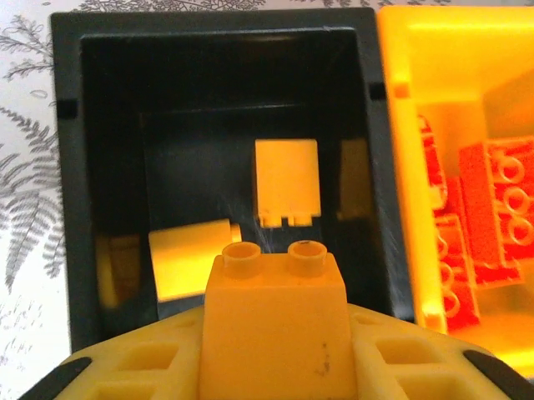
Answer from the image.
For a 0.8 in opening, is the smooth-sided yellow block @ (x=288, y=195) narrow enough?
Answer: Nope.
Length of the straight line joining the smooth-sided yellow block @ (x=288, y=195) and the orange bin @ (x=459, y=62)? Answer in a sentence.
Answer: It comes to 4.2 in.
